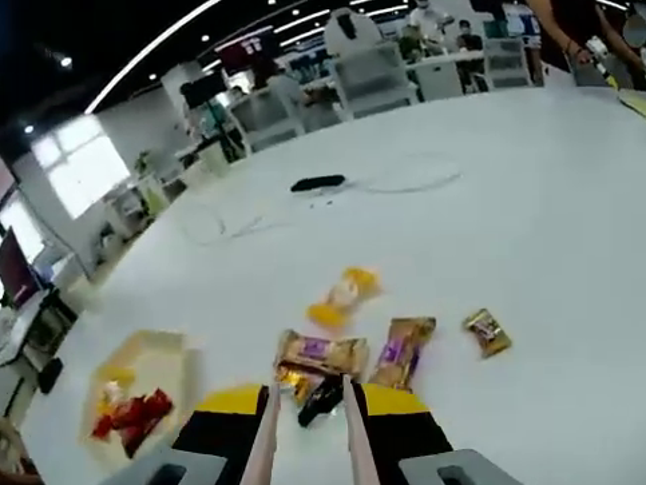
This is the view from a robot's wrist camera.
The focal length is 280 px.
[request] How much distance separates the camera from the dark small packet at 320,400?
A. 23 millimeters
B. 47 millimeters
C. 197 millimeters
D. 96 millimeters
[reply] C
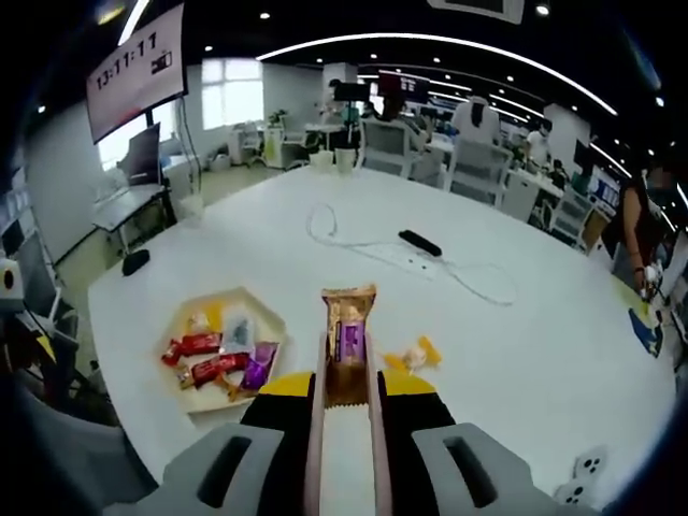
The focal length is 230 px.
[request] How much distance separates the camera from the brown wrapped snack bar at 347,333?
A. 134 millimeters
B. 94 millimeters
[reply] A
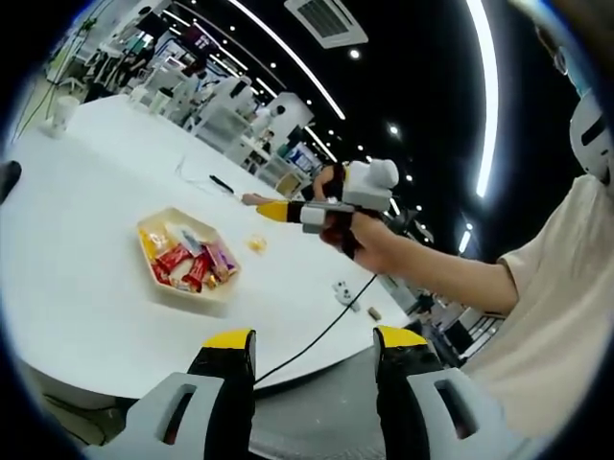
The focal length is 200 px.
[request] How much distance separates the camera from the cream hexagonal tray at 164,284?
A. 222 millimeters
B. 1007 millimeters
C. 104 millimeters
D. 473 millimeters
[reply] A
